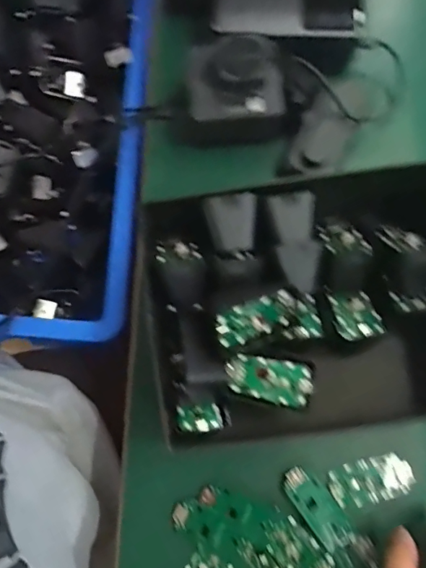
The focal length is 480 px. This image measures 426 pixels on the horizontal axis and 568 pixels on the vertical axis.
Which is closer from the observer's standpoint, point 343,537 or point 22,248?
point 343,537

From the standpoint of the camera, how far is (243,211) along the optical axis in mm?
370

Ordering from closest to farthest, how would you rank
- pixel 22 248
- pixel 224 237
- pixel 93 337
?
pixel 224 237
pixel 93 337
pixel 22 248

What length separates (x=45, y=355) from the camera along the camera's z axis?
1.792ft

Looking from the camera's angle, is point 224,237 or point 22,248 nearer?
point 224,237

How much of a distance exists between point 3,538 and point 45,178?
1.510ft

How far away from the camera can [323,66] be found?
1.589ft

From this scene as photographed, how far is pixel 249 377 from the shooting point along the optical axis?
0.375 meters

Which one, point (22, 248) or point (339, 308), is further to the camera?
point (22, 248)

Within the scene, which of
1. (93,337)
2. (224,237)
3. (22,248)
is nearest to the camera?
(224,237)

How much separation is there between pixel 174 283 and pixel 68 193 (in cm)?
29.7

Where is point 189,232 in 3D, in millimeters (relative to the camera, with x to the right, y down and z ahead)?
(-21, -40, 401)

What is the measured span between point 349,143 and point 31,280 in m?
0.376

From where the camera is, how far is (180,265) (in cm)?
36.4

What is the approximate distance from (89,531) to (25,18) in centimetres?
62.9

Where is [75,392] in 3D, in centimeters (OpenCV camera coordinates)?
(-14.0, 11.1, 46.5)

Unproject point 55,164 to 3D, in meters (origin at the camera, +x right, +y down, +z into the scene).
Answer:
(-0.197, -0.144, 0.599)

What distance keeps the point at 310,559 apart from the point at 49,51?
62.1cm

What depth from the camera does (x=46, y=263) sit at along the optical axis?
0.574 meters

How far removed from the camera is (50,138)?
611mm

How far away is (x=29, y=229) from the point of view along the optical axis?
0.573 meters

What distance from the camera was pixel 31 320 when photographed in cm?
44.1

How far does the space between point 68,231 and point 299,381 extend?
0.349 m
